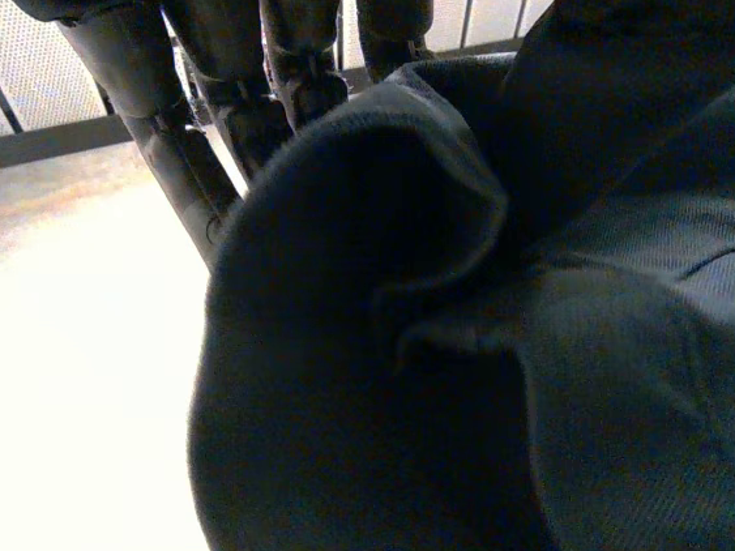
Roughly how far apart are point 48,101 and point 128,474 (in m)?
0.877

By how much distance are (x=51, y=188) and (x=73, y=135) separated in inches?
6.11

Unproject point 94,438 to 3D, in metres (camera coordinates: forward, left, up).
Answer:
(0.774, 0.412, -0.246)

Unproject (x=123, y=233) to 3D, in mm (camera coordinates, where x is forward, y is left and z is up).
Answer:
(1065, 505, 88)

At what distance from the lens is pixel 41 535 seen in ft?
2.241

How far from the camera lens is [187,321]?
92.4 cm

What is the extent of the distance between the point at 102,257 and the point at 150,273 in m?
0.113

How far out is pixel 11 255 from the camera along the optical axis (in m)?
1.012

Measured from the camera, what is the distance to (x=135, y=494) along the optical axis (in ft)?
2.373

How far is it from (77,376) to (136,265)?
24.9 centimetres

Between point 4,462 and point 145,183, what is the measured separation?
645 millimetres

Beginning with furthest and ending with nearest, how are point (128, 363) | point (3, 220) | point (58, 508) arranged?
point (3, 220)
point (128, 363)
point (58, 508)

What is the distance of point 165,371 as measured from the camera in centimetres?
85.4

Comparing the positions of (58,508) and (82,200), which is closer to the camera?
(58,508)

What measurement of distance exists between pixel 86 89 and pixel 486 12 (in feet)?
3.515

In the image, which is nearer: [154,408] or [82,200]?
[154,408]

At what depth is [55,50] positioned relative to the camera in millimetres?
1092

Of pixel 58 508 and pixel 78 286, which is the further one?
pixel 78 286

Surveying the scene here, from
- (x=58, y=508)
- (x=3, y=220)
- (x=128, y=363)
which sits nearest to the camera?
(x=58, y=508)

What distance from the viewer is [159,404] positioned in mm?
815

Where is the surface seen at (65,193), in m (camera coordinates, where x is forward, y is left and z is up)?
(1.135, 0.667, 0.181)

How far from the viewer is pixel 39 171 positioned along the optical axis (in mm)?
1184

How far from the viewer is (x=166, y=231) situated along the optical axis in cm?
107.3
